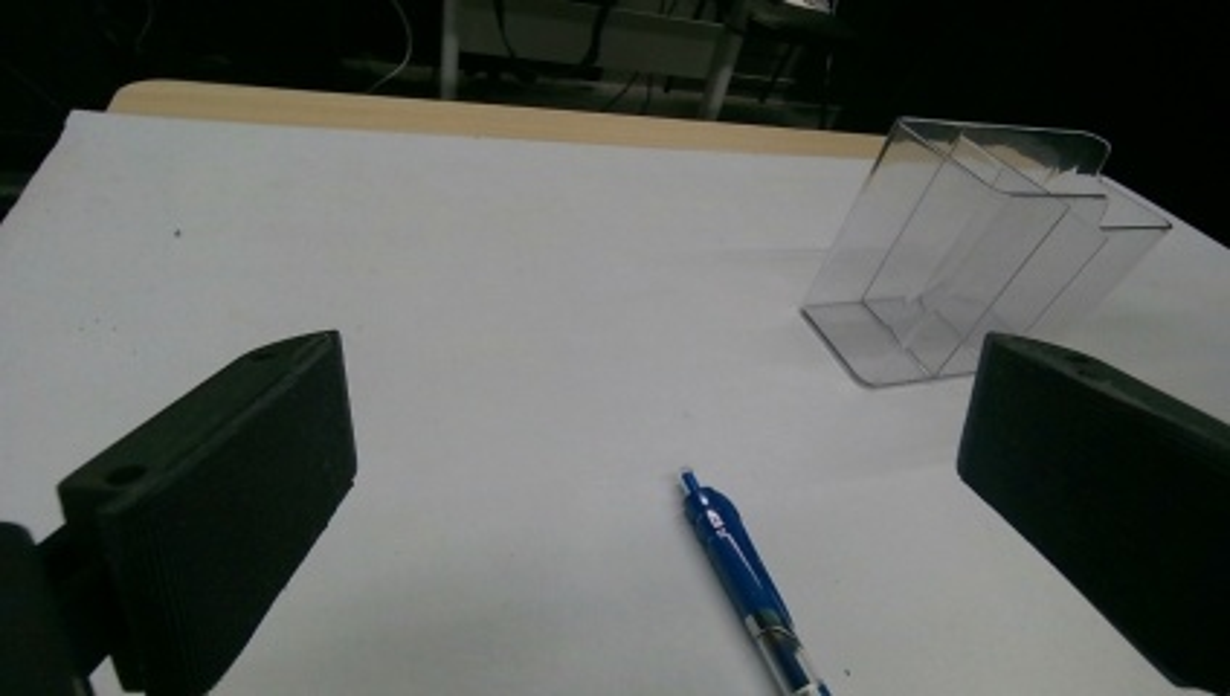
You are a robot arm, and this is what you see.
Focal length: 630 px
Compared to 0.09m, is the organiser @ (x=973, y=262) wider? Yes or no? Yes
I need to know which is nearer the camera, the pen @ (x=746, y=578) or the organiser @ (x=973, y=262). The pen is nearer.
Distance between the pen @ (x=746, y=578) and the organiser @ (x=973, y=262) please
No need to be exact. ~15cm
